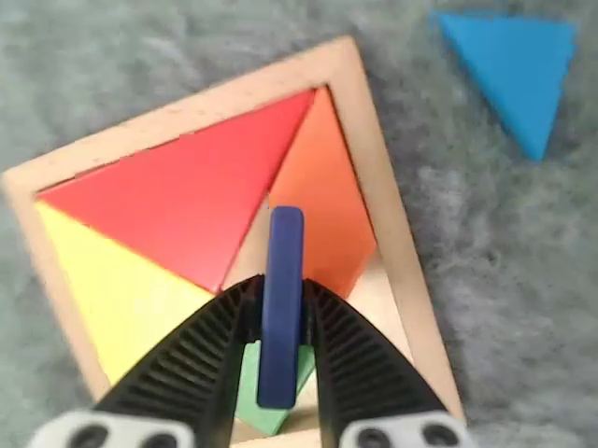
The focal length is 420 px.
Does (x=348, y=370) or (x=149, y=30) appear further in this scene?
(x=149, y=30)

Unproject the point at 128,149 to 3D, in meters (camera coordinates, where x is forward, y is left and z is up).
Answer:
(0.134, 0.052, 0.022)

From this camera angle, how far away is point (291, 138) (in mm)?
122

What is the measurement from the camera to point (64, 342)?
0.555 feet

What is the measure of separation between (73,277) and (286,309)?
8.3 cm

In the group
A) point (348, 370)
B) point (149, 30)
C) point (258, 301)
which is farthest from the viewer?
point (149, 30)

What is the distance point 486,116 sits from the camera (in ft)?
0.39

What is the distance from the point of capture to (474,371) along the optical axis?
13.5 centimetres

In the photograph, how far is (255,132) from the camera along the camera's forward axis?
12.4 cm

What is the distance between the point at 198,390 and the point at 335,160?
7.0 centimetres

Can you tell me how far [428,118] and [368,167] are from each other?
0.077ft

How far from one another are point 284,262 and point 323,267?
0.72 inches

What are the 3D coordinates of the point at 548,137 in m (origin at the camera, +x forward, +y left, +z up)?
(0.117, -0.070, 0.022)

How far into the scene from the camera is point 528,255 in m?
0.12

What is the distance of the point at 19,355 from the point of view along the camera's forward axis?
176 millimetres

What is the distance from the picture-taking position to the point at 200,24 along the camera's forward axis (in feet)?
0.43

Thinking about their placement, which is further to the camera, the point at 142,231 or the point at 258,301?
the point at 142,231

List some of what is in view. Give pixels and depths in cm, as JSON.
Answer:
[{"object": "red triangle", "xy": [177, 204], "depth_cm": 13.3}, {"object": "yellow triangle", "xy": [113, 289], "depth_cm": 14.5}, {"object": "light blue triangle", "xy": [514, 55], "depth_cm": 10.8}]
